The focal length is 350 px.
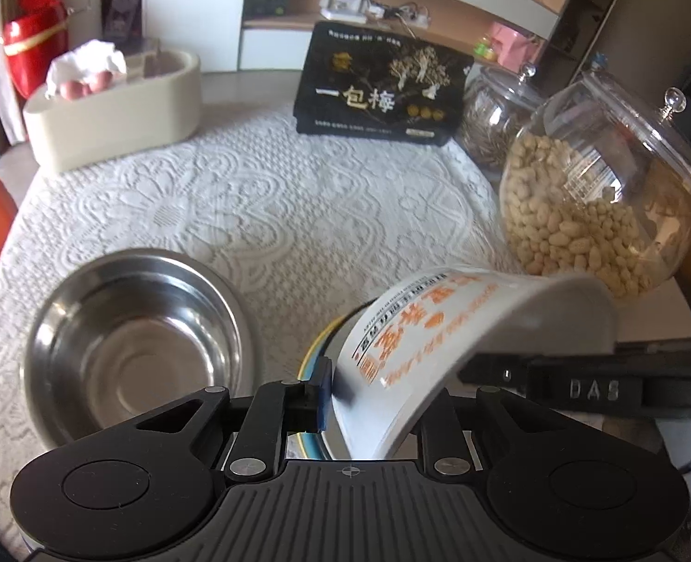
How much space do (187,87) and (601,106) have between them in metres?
0.469

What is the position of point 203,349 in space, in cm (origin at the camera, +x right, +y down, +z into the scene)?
(-11.0, 5.3, 25.0)

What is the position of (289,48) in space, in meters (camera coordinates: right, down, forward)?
(-0.266, -1.095, 1.358)

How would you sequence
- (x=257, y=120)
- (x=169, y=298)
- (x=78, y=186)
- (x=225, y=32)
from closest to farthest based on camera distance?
1. (x=169, y=298)
2. (x=78, y=186)
3. (x=257, y=120)
4. (x=225, y=32)

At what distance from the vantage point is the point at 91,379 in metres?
0.206

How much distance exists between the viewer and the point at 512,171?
37.3 centimetres

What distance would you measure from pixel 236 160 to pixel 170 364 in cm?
26.6

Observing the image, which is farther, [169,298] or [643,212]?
[643,212]

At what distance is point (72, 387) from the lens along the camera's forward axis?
7.41 inches

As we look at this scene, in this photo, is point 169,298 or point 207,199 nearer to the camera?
point 169,298

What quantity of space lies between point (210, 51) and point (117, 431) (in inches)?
66.17

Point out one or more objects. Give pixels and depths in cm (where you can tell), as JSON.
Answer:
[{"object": "black box", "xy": [381, 87], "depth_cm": 42.4}, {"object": "beige tissue holder", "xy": [117, 110], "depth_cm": 30.3}, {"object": "white bowl", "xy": [446, 329]}, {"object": "steel bowl", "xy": [131, 343], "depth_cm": 23.6}]

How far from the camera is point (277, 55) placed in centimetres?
136.8

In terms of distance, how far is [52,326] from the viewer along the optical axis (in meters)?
0.185

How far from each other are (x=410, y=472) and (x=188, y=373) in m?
0.225

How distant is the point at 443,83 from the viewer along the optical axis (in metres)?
0.437

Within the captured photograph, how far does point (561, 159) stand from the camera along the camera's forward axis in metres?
0.323

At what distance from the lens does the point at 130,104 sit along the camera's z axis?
306 mm
